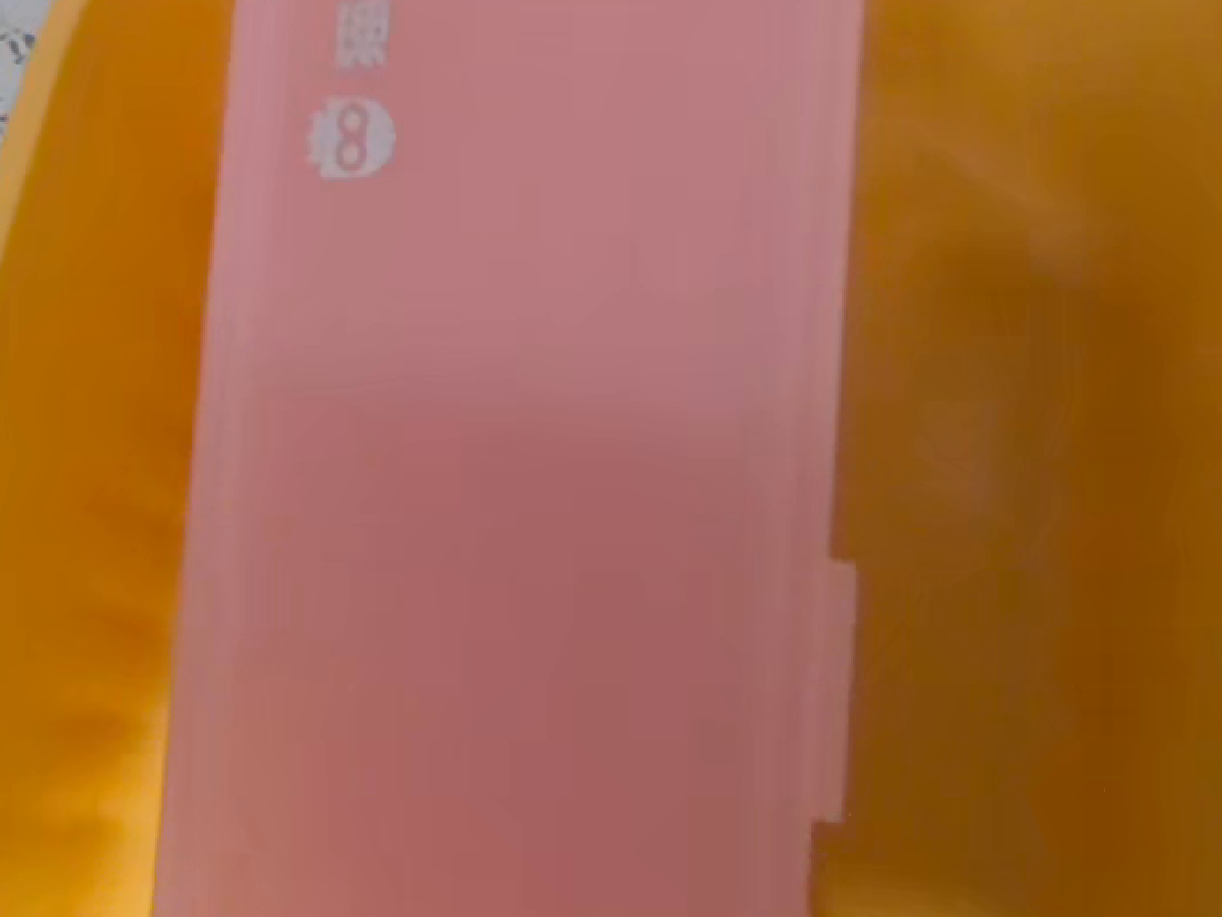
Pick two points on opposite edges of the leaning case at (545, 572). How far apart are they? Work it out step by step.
True span ≈ 7.9 cm
Opposite edges: (184, 572), (853, 572)
Apparent span = 853 - 184 = 669 px
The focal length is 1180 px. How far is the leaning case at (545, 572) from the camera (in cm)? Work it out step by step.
Distance from the camera = focal length * true span / apparent span = 1180 * 7.9 / 669 = 13.9 cm
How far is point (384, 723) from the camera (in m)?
0.14
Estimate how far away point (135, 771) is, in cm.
19.7
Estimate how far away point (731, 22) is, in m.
0.14
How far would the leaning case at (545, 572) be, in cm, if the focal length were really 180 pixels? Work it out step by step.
Distance from the camera = focal length * true span / apparent span = 180 * 7.9 / 669 = 2.1 cm
